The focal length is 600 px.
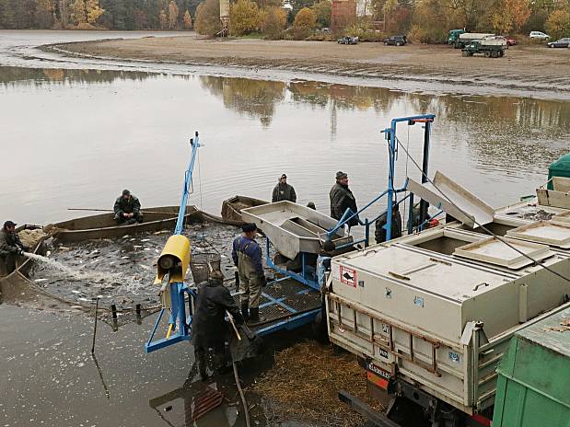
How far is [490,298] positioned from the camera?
5.12m

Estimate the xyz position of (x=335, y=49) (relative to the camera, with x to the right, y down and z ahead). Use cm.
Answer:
(524, -1697, 6212)

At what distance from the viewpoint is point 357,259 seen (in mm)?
6259

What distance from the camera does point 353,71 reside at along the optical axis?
155ft

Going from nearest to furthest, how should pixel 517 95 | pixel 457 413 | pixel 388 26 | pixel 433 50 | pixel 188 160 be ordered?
1. pixel 457 413
2. pixel 188 160
3. pixel 517 95
4. pixel 433 50
5. pixel 388 26

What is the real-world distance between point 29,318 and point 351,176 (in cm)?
1103

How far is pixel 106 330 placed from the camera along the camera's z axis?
9147 millimetres

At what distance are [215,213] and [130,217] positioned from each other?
2.56m

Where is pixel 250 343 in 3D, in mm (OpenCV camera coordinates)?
(-431, 1612, 7485)

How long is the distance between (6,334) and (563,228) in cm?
785

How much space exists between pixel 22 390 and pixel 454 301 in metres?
5.52

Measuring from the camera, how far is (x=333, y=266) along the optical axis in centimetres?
627

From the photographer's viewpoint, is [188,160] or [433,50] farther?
[433,50]

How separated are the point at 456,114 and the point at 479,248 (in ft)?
78.6

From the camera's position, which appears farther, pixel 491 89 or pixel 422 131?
pixel 491 89

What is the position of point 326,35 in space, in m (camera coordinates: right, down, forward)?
(5.25, -22.50, 76.04)

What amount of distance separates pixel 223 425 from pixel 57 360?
2846 mm

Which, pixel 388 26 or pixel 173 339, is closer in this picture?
pixel 173 339

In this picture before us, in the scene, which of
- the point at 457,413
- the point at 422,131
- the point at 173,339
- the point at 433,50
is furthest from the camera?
the point at 433,50

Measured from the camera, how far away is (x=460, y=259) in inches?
238

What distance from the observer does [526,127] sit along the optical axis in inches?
994

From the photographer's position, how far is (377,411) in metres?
6.13

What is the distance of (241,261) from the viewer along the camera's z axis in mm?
8297
